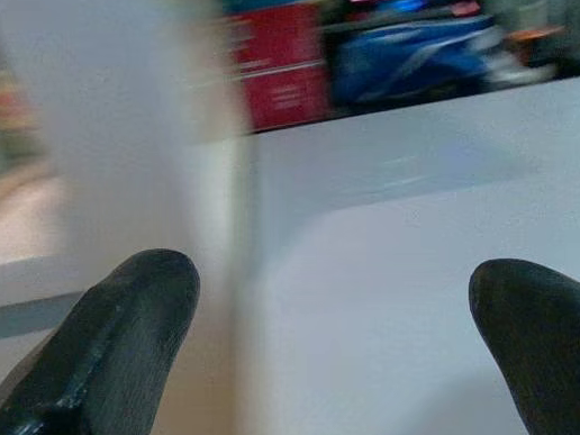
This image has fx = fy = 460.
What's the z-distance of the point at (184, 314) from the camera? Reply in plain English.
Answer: The point at (184, 314) is at a depth of 97 millimeters.
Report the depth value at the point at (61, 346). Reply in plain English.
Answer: The point at (61, 346) lies at roughly 64 millimeters from the camera.
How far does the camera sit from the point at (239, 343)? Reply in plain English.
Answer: The z-distance from the camera to the point at (239, 343) is 297 millimeters.
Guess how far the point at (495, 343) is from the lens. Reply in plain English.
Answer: From the lens, the point at (495, 343) is about 94 millimeters away.
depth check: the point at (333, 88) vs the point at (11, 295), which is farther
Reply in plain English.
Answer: Comparing the point at (11, 295) and the point at (333, 88), the more distant object is the point at (333, 88).
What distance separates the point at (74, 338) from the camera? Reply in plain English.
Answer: The picture puts the point at (74, 338) at a depth of 65 millimeters.
